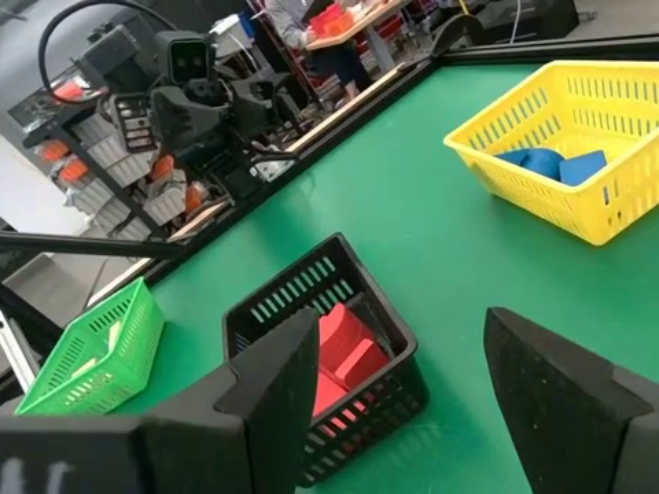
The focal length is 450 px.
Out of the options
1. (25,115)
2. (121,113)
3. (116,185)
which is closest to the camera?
(121,113)

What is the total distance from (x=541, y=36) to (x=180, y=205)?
8.338 ft

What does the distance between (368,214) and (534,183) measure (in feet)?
0.717

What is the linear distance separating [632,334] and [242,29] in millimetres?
3995

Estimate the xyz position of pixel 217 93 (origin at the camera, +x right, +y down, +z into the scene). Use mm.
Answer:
(-124, -170, 503)

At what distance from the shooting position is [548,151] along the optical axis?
0.315 m

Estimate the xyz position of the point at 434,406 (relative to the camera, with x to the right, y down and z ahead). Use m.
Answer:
(0.058, 0.089, 0.243)

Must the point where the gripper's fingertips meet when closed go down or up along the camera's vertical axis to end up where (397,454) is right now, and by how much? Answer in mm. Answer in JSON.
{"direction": "down", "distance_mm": 92}

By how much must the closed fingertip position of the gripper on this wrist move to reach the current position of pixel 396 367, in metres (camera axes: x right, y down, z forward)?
(0.014, 0.037, 0.100)

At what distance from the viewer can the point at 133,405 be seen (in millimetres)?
433

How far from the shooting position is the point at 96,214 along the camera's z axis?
8.706 ft

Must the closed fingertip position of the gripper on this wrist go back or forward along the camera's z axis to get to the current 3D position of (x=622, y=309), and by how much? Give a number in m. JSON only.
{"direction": "forward", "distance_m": 0.112}

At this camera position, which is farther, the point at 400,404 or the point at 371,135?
the point at 371,135

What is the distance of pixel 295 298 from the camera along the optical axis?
0.345 m

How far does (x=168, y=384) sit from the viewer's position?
427 mm

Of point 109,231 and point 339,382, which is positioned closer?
point 339,382

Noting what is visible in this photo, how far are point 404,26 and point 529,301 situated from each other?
175.45 inches

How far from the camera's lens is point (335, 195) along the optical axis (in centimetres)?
54.8

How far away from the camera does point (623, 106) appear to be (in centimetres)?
29.1

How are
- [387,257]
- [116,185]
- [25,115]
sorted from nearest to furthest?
[387,257] < [116,185] < [25,115]

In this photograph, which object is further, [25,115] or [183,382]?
[25,115]

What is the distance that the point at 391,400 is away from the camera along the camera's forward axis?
8.74 inches

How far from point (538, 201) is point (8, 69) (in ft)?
18.032

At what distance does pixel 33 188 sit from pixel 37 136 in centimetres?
267.3

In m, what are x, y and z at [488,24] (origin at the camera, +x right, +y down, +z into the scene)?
(1.131, -1.590, 3.096)

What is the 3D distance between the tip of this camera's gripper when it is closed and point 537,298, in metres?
0.184

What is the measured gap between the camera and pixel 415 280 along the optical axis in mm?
336
